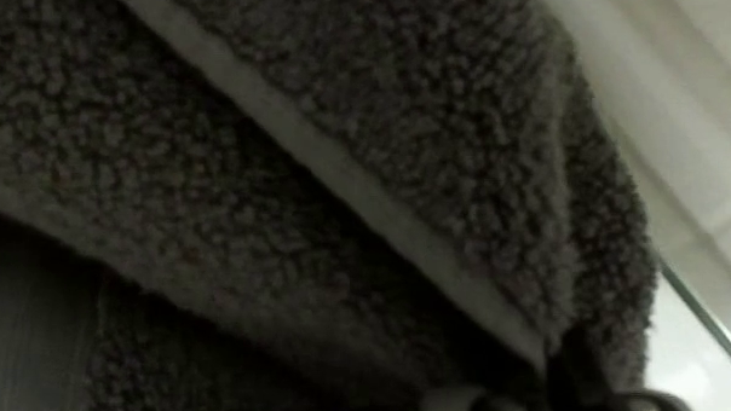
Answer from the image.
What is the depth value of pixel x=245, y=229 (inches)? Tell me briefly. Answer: Pixel x=245, y=229 has a depth from the camera of 5.3 in.
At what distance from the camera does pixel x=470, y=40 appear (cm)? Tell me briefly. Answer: Pixel x=470, y=40 sits 12.9 cm from the camera.
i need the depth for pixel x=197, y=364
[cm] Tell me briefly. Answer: In this image, the depth of pixel x=197, y=364 is roughly 14.9 cm.
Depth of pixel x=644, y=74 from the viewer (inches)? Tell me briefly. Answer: From the viewpoint of this photo, pixel x=644, y=74 is 12.8 in away.
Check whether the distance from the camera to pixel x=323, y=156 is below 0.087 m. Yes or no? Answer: No
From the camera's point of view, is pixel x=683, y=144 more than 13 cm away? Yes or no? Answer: Yes
